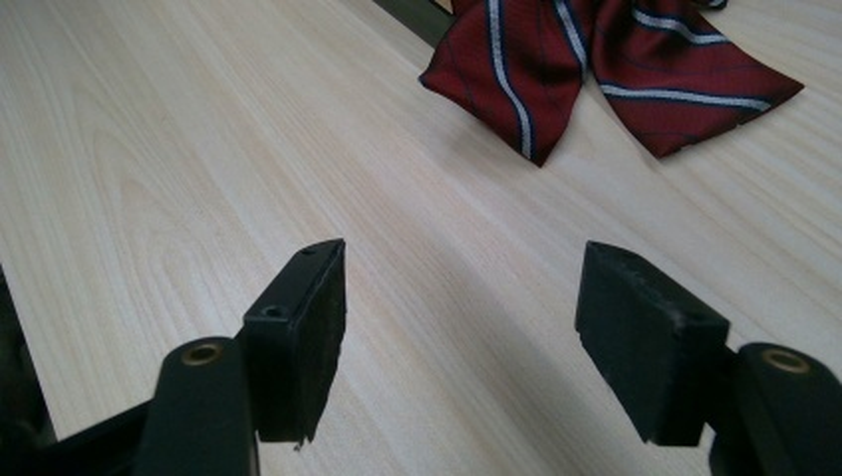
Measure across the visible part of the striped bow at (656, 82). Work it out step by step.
Real span ≈ 14.7 cm
Edge pixels: (421, 82), (797, 82)
Apparent span = 797 - 421 = 376 px
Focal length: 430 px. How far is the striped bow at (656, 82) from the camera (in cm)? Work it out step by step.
Distance = focal length · real span / apparent span = 430 · 14.7 / 376 = 16.8 cm
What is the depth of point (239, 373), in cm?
6.3
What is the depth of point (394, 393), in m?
0.155
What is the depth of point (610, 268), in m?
0.087
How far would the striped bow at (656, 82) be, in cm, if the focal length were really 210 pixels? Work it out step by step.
Distance = focal length · real span / apparent span = 210 · 14.7 / 376 = 8.2 cm
